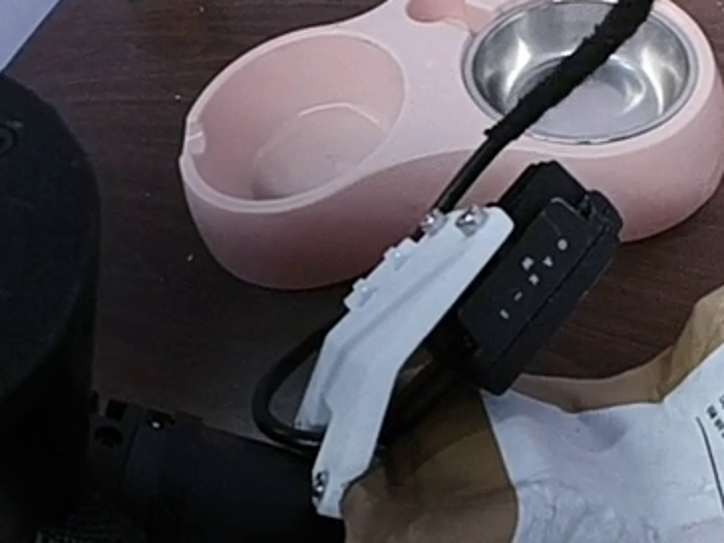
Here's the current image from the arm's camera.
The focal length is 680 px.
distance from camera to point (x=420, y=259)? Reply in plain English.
Roughly 15.0 cm.
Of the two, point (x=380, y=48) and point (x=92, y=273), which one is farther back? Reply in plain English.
Point (x=380, y=48), by depth.
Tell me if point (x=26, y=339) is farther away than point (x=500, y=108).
nope
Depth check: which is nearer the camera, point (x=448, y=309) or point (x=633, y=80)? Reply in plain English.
Point (x=448, y=309), I think.
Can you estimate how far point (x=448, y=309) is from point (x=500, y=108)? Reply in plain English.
They're about 22.6 cm apart.
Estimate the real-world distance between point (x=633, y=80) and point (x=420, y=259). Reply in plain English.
Looks like 25.3 cm.
